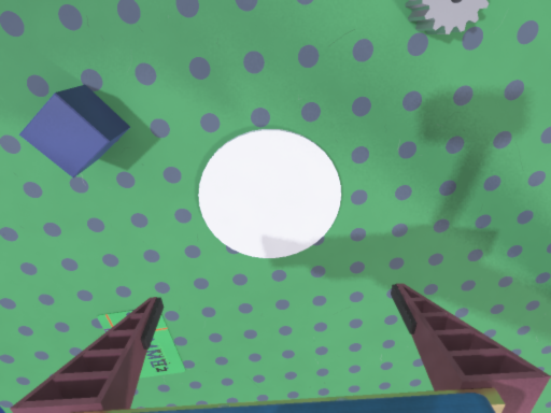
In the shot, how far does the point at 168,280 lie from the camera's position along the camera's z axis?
0.261m

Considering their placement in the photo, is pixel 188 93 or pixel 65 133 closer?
pixel 65 133

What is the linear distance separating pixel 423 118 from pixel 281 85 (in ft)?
0.310

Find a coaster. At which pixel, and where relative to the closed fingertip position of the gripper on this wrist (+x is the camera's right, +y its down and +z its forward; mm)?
(269, 193), offset (-5, -51, 74)

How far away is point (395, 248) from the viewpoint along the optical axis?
256 millimetres

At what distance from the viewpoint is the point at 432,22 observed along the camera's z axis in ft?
0.548

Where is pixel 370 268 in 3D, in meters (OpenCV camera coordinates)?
(0.078, 0.051, 0.264)

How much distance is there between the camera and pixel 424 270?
0.878 feet

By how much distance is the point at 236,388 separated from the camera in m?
0.330

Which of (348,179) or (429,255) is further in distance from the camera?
(429,255)

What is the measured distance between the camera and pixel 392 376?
33.1 centimetres

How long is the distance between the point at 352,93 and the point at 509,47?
3.72 inches

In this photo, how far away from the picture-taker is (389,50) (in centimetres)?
18.9

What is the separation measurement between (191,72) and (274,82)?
5.0 centimetres

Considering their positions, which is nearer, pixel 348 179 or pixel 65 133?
pixel 65 133

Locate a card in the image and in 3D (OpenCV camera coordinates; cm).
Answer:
[159,350], at (-10.6, 13.2, 29.8)

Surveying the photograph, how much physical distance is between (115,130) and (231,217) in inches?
3.63

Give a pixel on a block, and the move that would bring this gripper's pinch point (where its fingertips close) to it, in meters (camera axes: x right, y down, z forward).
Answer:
(74, 129), offset (-0.107, -0.082, 0.021)

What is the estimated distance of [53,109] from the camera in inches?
6.52

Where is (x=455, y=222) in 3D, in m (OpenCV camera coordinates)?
(0.138, 0.012, 0.247)
